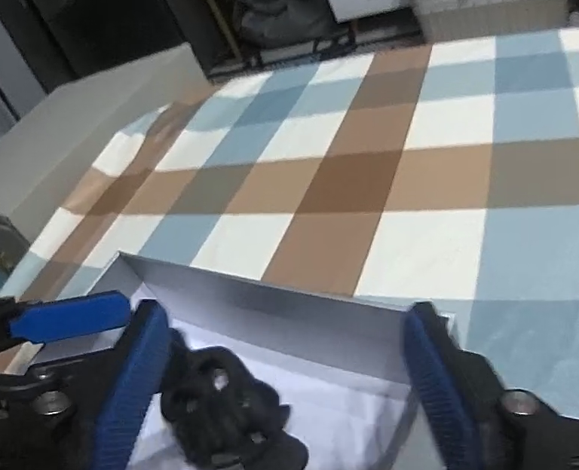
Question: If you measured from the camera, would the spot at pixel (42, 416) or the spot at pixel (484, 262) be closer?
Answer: The spot at pixel (42, 416) is nearer the lens.

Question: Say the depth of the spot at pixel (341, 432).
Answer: I'd say 18.9 cm.

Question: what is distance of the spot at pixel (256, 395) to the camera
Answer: 17.3 cm, roughly.

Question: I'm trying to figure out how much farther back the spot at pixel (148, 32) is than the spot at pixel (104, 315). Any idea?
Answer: It's 170.8 cm deeper.

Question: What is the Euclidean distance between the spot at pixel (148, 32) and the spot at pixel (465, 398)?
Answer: I'd say 217.5 cm.

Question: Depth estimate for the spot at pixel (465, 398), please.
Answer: The spot at pixel (465, 398) sits about 8.3 cm away.

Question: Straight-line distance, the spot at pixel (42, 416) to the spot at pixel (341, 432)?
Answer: About 14.4 cm, straight-line.

